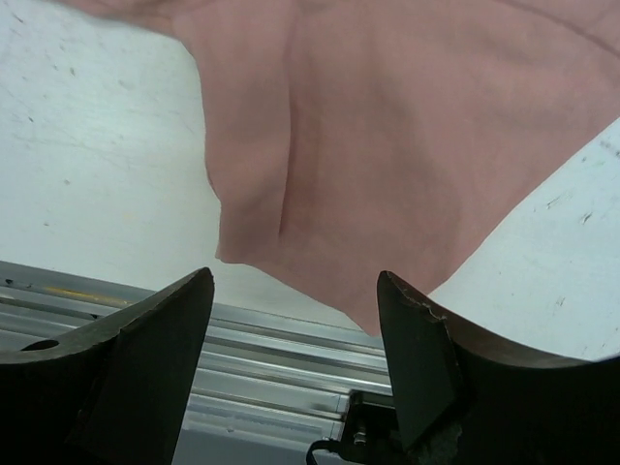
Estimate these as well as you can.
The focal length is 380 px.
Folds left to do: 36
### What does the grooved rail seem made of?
Metal, probably aluminium

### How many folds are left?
There are 36 folds left to do.

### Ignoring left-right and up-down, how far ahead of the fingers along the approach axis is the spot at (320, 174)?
0.079 m

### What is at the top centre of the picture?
It is a dusty pink piece of cloth.

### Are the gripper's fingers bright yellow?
No, the gripper's fingers are black.

